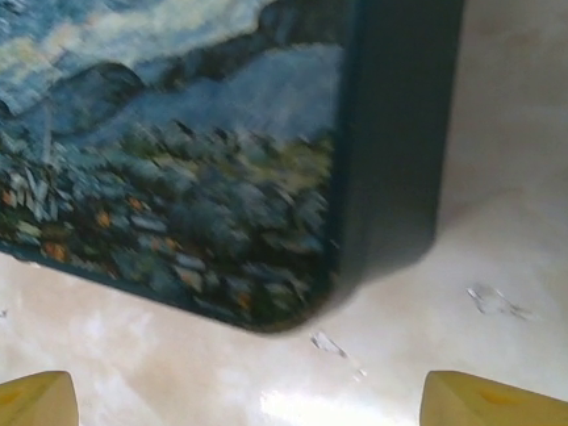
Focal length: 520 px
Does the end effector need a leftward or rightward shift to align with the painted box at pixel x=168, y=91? Left.
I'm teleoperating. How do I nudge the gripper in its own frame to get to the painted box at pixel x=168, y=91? Left by 0.015 metres, up by 0.048 metres, forward by 0.030 metres.
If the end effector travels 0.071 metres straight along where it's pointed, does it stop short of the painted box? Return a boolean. False
